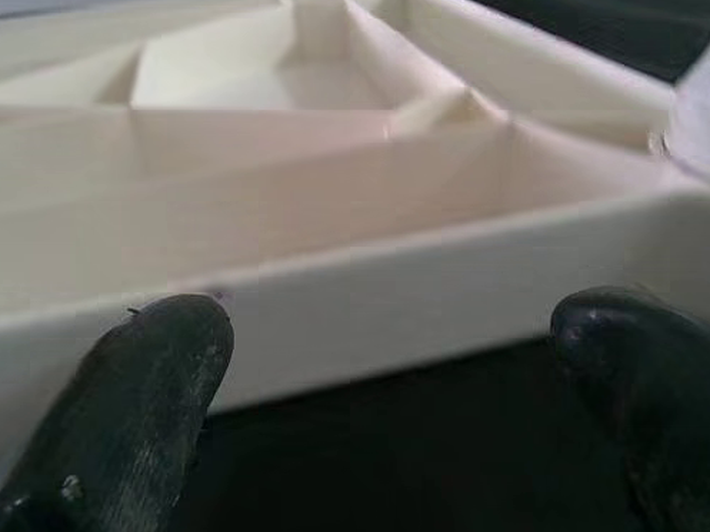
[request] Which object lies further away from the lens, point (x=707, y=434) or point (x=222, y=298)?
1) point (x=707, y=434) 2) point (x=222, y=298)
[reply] 2
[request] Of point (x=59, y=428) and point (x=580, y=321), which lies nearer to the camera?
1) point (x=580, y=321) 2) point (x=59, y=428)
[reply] 2
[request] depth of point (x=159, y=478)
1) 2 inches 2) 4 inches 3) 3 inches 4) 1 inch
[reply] 3
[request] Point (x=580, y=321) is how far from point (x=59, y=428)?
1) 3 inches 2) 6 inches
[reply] 1
